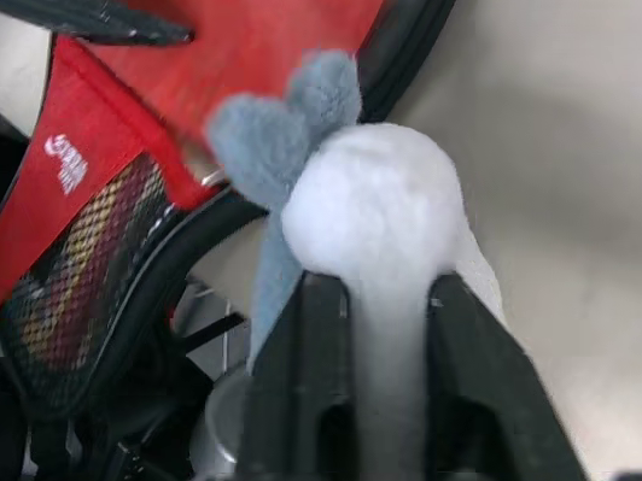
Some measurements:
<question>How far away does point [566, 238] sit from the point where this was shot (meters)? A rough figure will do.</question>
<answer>~0.14m</answer>
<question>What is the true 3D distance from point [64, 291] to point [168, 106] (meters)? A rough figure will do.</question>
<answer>~0.09m</answer>
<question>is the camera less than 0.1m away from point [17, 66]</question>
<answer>no</answer>
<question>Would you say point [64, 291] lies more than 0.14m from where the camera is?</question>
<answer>yes</answer>
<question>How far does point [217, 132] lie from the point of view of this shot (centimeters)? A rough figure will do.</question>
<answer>~8cm</answer>
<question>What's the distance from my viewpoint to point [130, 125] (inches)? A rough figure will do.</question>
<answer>~7in</answer>
